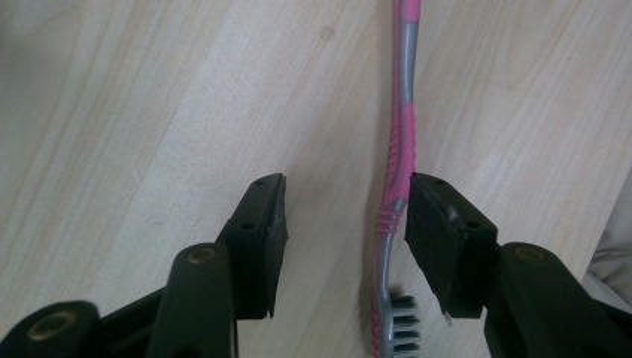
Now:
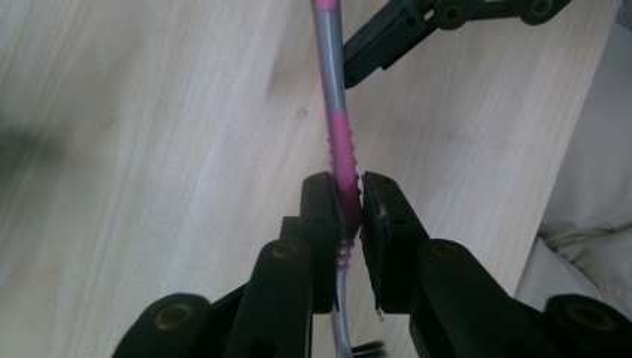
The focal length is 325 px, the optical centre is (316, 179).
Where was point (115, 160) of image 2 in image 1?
[70, 61]
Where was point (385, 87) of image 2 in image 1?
[435, 14]
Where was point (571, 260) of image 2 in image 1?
[603, 278]
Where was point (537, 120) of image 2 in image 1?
[618, 79]
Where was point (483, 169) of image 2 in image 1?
[548, 133]
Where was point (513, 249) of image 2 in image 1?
[578, 241]
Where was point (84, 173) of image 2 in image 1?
[23, 74]
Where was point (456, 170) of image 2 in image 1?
[515, 131]
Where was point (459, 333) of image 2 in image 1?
on the gripper
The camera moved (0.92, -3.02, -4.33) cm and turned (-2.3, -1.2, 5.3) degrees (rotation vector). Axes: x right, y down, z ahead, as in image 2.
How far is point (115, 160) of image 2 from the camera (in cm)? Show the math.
In image 1: (70, 61)
Lens distortion: small
With the camera's turn undone = (70, 61) rotated by (2.3, 1.2, -5.3) degrees = (67, 71)
Shift in y = 71 - 160 = -89 px
Pixels from centre = 71 - 179 = -108 px
Depth = (focal length × move down - pixels from centre × move ahead) / shift = (325 × (-3.02) - (-108) × (-4.33)) / (-89) = (-981.5 - 467.64) / (-89) = -1449.14 / (-89) = 16.3 cm
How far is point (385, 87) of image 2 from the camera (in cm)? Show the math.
In image 1: (435, 14)
Lens distortion: small
With the camera's turn undone = (435, 14) rotated by (2.3, 1.2, -5.3) degrees = (429, -15)
Shift in y = -15 - 87 = -102 px
Pixels from centre = -15 - 179 = -194 px
Depth = (focal length × move down - pixels from centre × move ahead) / shift = (325 × (-3.02) - (-194) × (-4.33)) / (-102) = (-981.5 - 840.02) / (-102) = -1821.52 / (-102) = 17.9 cm
